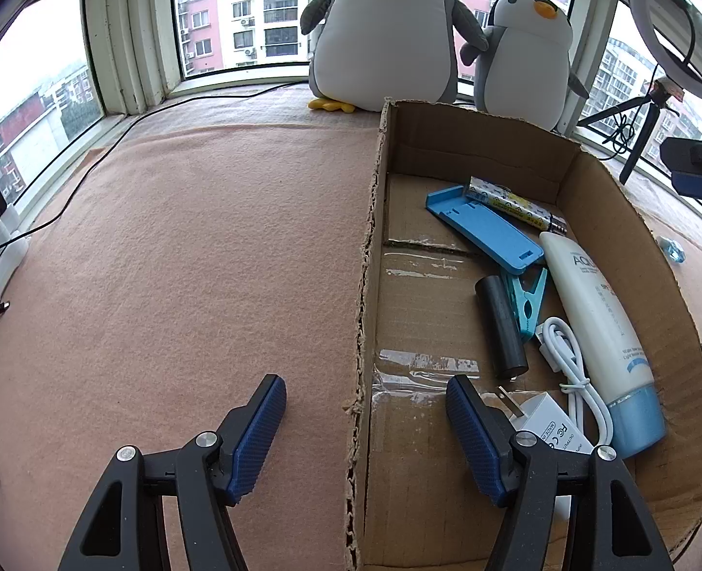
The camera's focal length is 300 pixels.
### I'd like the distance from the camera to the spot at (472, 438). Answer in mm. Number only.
82

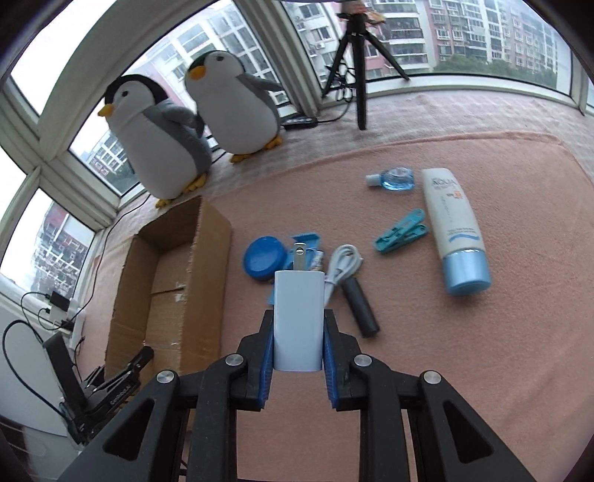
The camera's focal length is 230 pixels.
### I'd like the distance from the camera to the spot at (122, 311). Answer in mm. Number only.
254

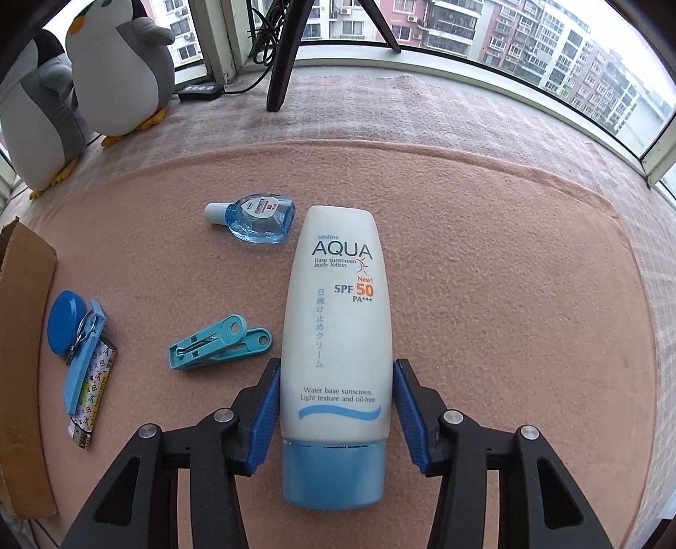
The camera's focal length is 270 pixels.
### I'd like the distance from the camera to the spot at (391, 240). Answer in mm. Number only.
152

